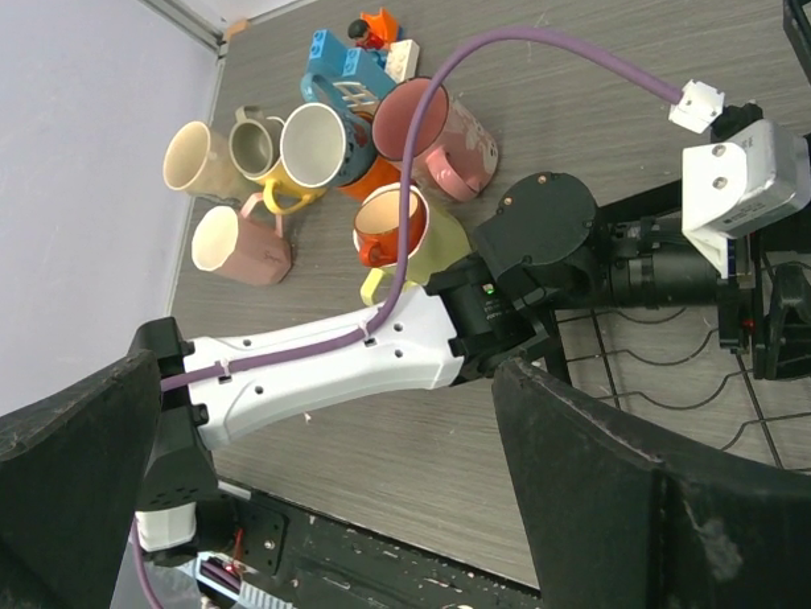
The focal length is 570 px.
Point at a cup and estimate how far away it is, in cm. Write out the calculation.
Location: (239, 249)
Edge pixels: (193, 262), (282, 232)
Apparent size = √((282 - 193)² + (262 - 232)²) = 94 px
Real size ≈ 11.7 cm
Distance = focal length · real size / apparent size = 570 · 11.7 / 94 = 70.9 cm
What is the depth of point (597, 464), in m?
0.091
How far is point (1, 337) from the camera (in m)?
0.799
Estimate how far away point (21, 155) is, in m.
0.806
